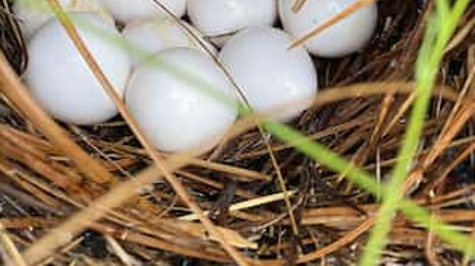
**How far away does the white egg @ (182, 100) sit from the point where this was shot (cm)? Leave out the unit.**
39.2

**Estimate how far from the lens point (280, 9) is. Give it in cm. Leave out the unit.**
42.8

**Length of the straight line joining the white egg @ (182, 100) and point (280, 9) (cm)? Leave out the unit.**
4.9

